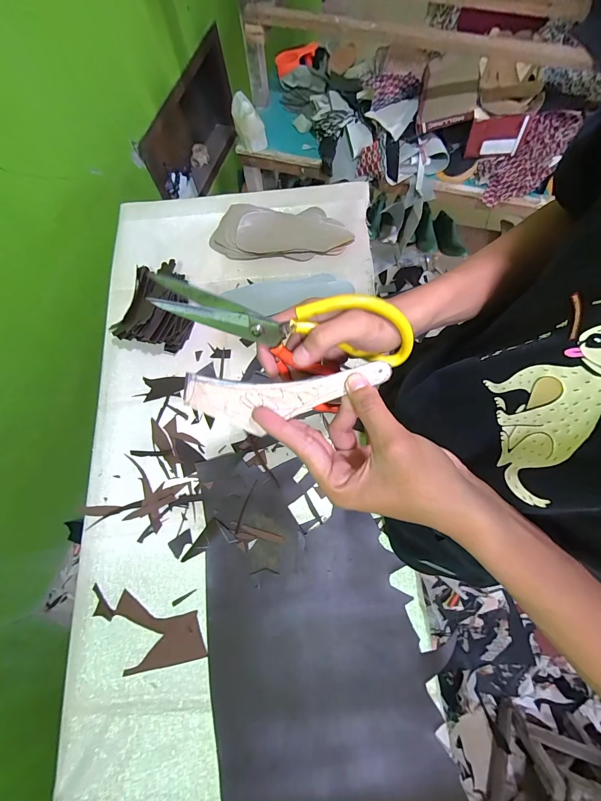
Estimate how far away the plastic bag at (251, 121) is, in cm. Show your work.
Endpoints: (240, 91), (256, 152)
Actual span ≈ 18.9 cm
Span in pixels = √((256 − 240)² + (152 − 91)²) = 63 px
Focal length ≈ 330 px
Distance = focal length × actual span ÷ span in pixels = 330 × 18.9 ÷ 63 = 99.0 cm
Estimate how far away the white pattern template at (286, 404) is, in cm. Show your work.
Endpoints: (184, 393), (389, 379)
Actual span ≈ 15.8 cm
Span in pixels = √((389 − 184)² + (393 − 379)²) = 205 px
Distance = focal length × actual span ÷ span in pixels = 330 × 15.8 ÷ 205 = 25.4 cm
